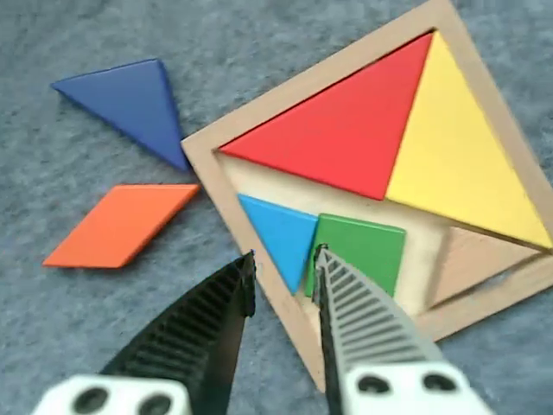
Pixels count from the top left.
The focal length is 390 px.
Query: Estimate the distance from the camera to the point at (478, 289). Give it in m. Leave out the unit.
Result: 0.155
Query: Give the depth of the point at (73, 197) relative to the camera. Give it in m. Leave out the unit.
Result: 0.171
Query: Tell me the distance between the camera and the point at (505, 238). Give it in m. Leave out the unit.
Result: 0.152
